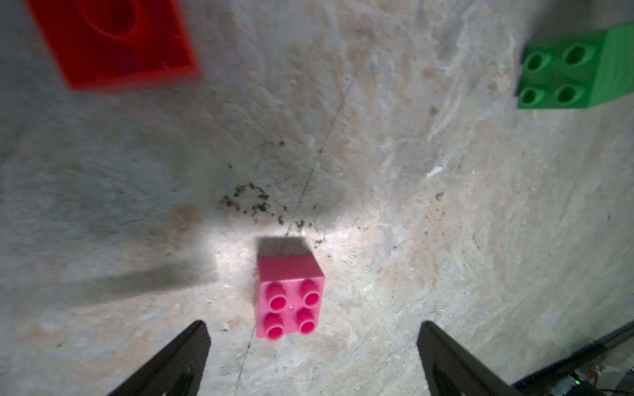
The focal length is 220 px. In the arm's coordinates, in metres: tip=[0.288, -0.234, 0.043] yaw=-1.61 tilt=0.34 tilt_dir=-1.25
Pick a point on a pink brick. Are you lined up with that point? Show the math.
Pink brick: at (290, 301)
Going straight down, the gripper lands at: (304, 303)
Error right in the picture: about -0.006 m
Error up in the picture: about 0.000 m
Picture right, in the arm's axes = (cos(yaw), sin(yaw)) = (cos(-1.61), sin(-1.61)) = (-0.039, -0.999)
Picture up, in the arm's axes = (-sin(yaw), cos(yaw)) = (0.999, -0.039)
Move = error right * picture right + error up * picture up = -0.006 * (-0.039, -0.999) + 0.000 * (0.999, -0.039) = (0.000, 0.006) m
Goal = tip + move = (0.288, -0.234) + (0.000, 0.006) = (0.288, -0.228) m
Distance to move = sqrt(0.000^2 + 0.006^2) = 0.006 m
Lined up (within 0.02 m)? 0.006 < 0.02, so yes
